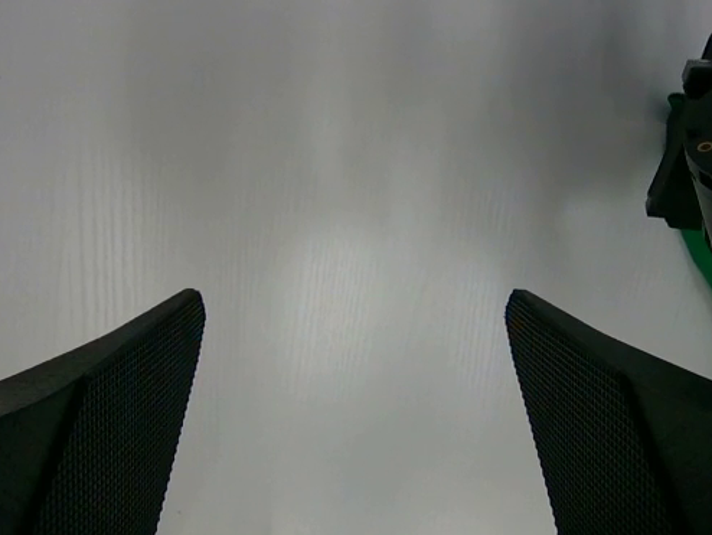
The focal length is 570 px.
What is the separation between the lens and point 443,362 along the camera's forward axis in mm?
375

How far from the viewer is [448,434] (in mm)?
388

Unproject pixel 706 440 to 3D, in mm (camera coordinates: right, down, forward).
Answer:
(42, 21, 68)

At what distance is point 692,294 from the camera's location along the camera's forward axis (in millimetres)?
381

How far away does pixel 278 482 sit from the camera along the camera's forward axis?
0.38 meters

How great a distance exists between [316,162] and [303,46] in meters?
0.07

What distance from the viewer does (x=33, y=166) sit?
1.062 feet

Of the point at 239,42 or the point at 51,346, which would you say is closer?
the point at 239,42

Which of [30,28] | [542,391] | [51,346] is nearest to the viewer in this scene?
[542,391]

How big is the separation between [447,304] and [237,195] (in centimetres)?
14.9

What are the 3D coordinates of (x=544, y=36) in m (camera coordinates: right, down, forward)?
(0.114, -0.140, 0.333)

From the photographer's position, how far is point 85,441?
8.9 cm

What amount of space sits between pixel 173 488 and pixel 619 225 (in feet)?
1.11

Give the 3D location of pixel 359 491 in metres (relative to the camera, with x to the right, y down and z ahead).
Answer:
(0.003, 0.151, 0.391)

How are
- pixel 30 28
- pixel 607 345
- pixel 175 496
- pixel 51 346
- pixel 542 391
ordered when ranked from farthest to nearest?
pixel 175 496, pixel 51 346, pixel 30 28, pixel 542 391, pixel 607 345

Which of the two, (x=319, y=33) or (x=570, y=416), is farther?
(x=319, y=33)

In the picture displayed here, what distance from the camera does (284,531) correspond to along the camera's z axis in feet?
1.29

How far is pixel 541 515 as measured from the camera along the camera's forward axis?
40.9 centimetres

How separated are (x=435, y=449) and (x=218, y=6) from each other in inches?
12.22

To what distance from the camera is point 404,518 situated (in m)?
0.40

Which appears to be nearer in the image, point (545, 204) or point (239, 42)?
point (239, 42)

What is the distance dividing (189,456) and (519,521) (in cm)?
23.5

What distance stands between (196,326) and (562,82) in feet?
0.94
